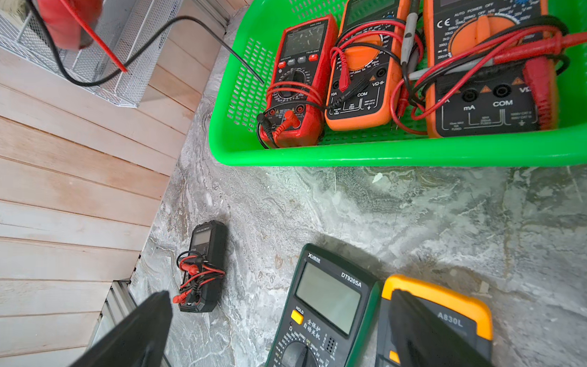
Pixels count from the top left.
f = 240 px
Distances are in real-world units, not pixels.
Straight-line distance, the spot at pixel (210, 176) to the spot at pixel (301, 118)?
Roughly 26.3 centimeters
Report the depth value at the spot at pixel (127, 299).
Roughly 54.0 centimeters
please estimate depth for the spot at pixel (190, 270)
Roughly 31.8 centimeters
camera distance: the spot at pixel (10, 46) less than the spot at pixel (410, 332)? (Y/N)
N
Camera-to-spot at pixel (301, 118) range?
Roughly 28.1 centimeters
